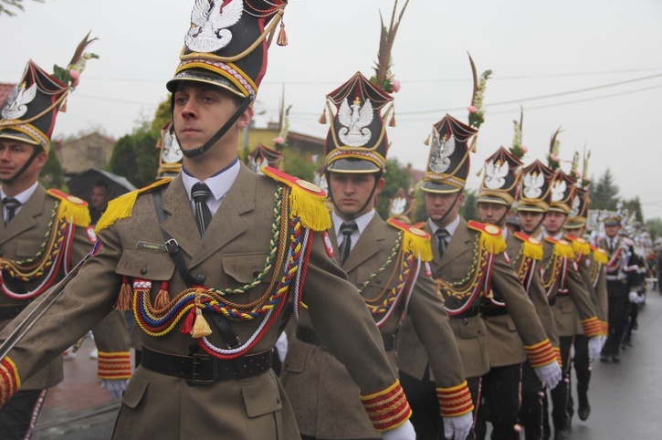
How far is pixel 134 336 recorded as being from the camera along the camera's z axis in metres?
6.03

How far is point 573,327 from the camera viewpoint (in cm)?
822

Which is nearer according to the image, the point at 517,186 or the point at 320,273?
the point at 320,273

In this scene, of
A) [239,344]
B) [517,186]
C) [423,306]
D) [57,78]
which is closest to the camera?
[239,344]

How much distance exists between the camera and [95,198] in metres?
8.57

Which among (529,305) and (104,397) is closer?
(529,305)

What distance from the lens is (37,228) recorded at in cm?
453

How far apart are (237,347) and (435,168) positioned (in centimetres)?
364

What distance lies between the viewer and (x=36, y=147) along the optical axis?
4.67 meters

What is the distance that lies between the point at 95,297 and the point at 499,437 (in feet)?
15.1

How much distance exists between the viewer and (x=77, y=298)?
2.56 m

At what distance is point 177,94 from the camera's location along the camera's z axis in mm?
2725

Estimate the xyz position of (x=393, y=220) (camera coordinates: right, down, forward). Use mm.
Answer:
(435, 3, 4611)

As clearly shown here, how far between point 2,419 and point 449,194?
3.70m

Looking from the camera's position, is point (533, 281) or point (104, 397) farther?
point (104, 397)

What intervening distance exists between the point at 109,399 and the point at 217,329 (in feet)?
18.8

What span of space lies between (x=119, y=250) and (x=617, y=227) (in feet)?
43.7

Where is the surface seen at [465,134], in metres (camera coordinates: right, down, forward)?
(1.19, -0.76, 5.82)

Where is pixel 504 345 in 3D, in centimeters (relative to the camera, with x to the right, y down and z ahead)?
(159, 115, 603)

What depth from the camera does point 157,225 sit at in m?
2.65

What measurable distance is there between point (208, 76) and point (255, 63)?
24 cm

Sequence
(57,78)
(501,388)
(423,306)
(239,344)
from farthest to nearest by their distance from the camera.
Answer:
(501,388)
(57,78)
(423,306)
(239,344)

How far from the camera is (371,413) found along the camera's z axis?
2.78 m
